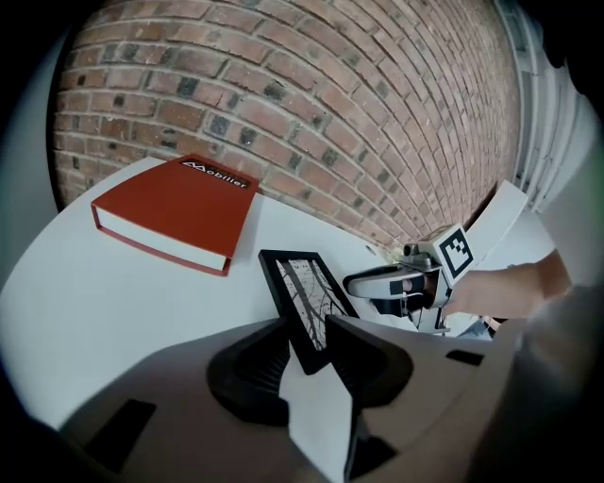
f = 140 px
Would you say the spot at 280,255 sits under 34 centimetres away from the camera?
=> yes
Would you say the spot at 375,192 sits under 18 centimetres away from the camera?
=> no
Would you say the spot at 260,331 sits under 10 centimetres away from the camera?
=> yes
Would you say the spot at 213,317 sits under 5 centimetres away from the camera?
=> no
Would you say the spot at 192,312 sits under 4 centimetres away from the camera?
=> no
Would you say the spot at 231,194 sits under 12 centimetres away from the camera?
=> no
